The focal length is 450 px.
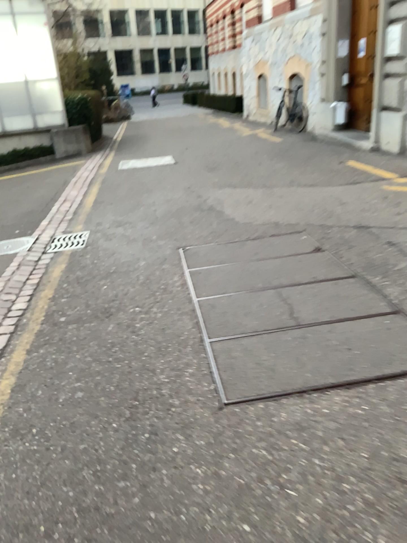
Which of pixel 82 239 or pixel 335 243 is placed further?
pixel 82 239

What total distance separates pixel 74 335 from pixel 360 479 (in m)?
1.83

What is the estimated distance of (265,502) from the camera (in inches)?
60.9

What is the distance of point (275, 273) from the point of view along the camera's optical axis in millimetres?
3385

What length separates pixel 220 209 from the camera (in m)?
4.82

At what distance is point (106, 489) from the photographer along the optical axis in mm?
1671

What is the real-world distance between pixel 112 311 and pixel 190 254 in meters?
1.11

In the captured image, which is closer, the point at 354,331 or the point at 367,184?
the point at 354,331

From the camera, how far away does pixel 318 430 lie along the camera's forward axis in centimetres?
183

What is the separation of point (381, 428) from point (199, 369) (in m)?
0.91

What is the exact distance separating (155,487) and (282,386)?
2.50ft

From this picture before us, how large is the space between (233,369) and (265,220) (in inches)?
93.1

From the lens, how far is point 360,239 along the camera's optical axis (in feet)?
12.6

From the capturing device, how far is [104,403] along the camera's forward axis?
2.14 metres

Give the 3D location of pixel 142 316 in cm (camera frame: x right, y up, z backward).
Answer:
(-40, -33, -297)

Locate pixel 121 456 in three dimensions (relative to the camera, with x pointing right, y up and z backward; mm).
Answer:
(-328, -764, -1818)

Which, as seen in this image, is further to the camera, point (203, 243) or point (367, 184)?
point (367, 184)

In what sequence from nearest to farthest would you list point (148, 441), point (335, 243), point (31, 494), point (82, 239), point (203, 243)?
point (31, 494), point (148, 441), point (335, 243), point (203, 243), point (82, 239)

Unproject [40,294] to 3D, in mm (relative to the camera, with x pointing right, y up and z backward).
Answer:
(-1227, -221, -3426)

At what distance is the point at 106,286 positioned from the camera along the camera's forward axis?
3.49 m

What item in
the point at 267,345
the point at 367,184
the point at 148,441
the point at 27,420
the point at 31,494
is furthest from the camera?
the point at 367,184

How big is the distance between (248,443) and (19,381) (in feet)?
4.18

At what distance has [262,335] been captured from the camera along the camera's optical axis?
2.59m
